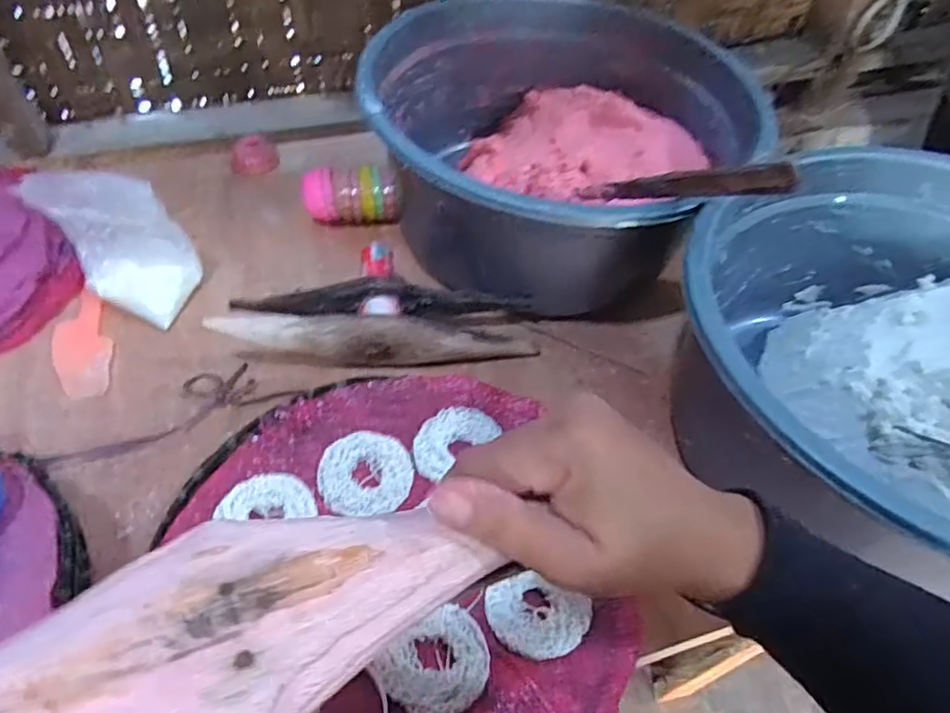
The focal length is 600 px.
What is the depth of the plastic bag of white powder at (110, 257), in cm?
60.8
